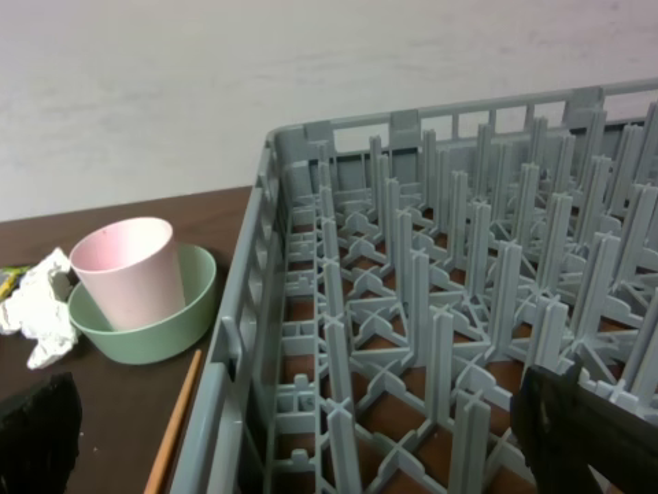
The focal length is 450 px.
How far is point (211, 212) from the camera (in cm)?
56.8
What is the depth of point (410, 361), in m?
0.298
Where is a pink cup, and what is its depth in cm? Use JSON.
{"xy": [148, 299], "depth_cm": 31.6}
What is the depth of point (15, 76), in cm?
54.9
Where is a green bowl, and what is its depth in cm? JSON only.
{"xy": [143, 345], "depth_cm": 31.6}
